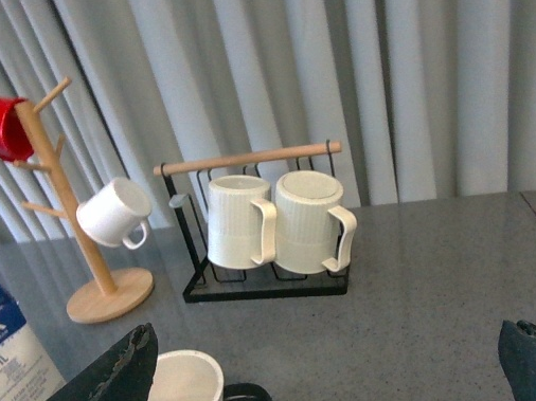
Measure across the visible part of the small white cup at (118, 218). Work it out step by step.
Real span ≈ 9.0 cm
Edges: (92, 238), (147, 197)
Span in pixels = √((147 − 92)² + (238 − 197)²) = 69 px
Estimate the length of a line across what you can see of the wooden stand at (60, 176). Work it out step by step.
Real span ≈ 29.3 cm
Edges: (28, 100), (119, 316)
Span in pixels = √((119 − 28)² + (316 − 100)²) = 234 px
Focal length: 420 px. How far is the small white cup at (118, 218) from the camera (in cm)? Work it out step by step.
Depth = focal length × real span / span in pixels = 420 × 9.0 / 69 = 54.8 cm
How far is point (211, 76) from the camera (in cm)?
67.4
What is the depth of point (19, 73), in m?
0.673
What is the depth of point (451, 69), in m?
0.632
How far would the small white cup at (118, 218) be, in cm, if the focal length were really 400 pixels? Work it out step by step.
Depth = focal length × real span / span in pixels = 400 × 9.0 / 69 = 52.2 cm
